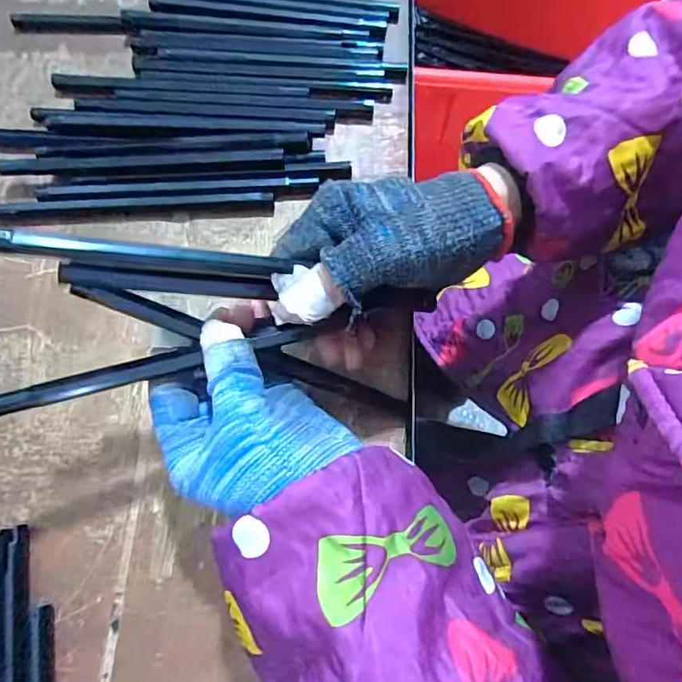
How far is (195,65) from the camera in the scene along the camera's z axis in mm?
386

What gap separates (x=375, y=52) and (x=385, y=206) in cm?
22.5

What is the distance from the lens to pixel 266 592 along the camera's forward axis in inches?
7.82

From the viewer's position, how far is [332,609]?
0.186 metres

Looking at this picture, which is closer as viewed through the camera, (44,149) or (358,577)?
(358,577)

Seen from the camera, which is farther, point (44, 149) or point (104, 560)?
point (44, 149)

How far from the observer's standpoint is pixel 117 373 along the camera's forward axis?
242mm

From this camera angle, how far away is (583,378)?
31.5cm

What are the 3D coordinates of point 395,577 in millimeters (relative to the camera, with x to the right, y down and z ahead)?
(21, 91, 194)

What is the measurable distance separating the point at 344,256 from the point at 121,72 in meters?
0.280

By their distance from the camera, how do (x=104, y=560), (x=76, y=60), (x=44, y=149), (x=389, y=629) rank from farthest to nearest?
(x=76, y=60) → (x=44, y=149) → (x=104, y=560) → (x=389, y=629)

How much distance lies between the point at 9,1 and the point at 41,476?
0.381 metres

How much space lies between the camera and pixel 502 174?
260 millimetres

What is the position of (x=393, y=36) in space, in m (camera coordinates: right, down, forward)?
(0.042, -0.241, 0.406)

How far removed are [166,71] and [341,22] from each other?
14.1 centimetres

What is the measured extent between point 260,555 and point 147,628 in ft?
0.403

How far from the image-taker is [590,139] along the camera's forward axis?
9.85 inches

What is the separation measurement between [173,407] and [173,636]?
0.408 feet

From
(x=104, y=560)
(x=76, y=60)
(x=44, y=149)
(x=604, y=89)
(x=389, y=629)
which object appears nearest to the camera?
(x=389, y=629)

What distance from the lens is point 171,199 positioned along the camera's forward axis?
34.8 cm

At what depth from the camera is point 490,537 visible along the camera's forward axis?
34.6 centimetres

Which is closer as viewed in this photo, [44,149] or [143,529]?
[143,529]

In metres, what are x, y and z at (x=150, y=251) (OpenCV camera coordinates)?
(-0.087, -0.041, 0.236)
